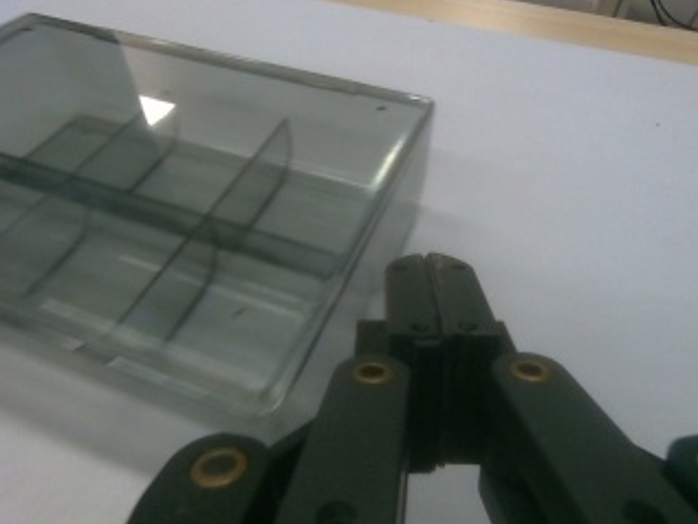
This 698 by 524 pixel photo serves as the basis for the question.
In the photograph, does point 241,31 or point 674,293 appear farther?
point 241,31

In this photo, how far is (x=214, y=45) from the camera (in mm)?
299

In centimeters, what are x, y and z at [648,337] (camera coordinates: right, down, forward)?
(10.9, 2.8, 16.6)

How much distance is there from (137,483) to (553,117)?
0.247 m

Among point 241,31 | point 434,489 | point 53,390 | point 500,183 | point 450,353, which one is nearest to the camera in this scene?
point 450,353

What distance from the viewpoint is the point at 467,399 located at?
0.079 m

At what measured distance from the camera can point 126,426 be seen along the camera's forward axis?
0.154m

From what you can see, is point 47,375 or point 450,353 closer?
point 450,353

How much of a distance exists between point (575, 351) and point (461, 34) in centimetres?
22.9

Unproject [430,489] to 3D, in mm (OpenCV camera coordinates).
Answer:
(24, 67, 138)

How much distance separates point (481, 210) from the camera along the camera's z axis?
0.680 feet

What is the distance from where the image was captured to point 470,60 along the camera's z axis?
0.936 ft

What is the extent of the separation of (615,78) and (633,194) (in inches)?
4.06

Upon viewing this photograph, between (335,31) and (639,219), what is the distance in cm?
21.5

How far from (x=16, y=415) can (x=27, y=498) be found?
0.028 m

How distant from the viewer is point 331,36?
305 millimetres

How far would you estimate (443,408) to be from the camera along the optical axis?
7.9 cm

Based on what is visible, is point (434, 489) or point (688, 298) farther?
point (688, 298)

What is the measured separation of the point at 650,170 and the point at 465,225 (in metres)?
0.103

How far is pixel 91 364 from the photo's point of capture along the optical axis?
167mm

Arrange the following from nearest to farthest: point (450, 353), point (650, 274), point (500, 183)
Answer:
point (450, 353), point (650, 274), point (500, 183)

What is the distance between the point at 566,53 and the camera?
0.290 metres

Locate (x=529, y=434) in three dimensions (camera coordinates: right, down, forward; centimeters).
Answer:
(2.2, 2.1, 5.7)
